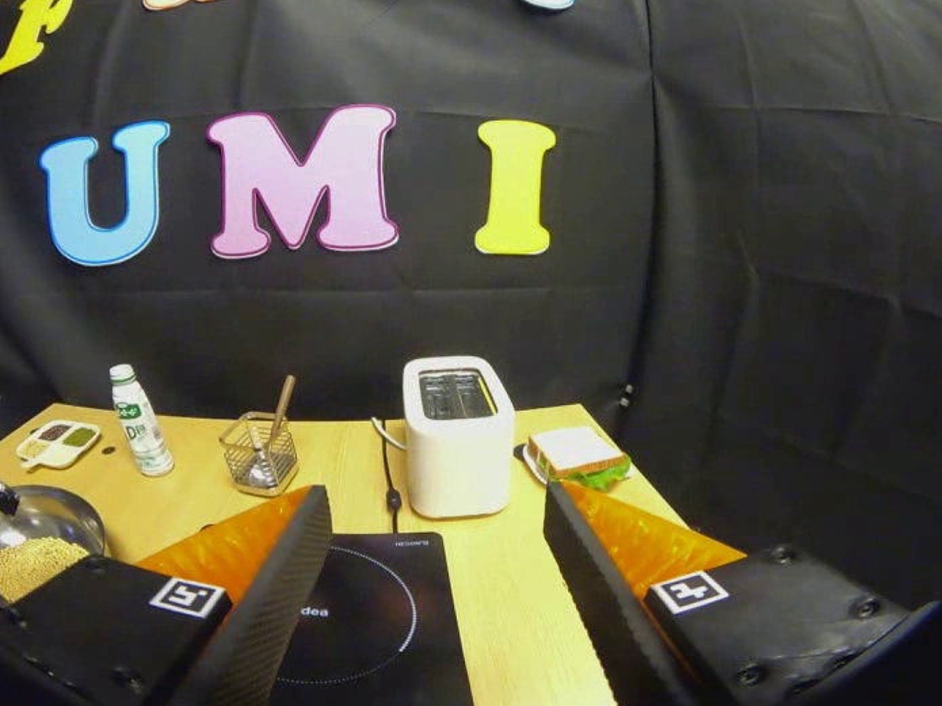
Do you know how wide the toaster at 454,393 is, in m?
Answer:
About 0.119 m, judging by the image.
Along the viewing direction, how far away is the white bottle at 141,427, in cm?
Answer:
Roughly 51.2 cm from the viewpoint.
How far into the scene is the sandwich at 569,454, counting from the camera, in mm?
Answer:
Close to 541 mm.
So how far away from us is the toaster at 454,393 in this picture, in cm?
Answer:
It's roughly 55.1 cm from the lens.
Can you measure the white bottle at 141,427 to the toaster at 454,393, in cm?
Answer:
That's roughly 47.2 cm.
